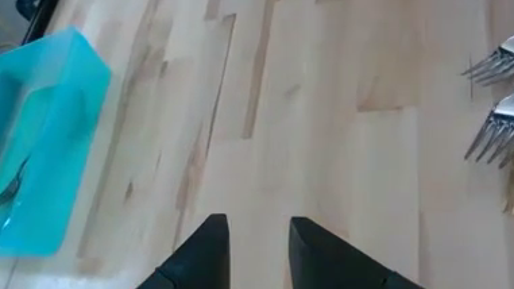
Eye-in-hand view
Input: If the gripper needs to reach the fork located at x=510, y=57, does it go right or left from the camera's viewpoint?
Output: right
Input: Which side edge of the image, right or left, would the fork located at x=510, y=57 reach if pushed sideways along the longest route out?
Output: left
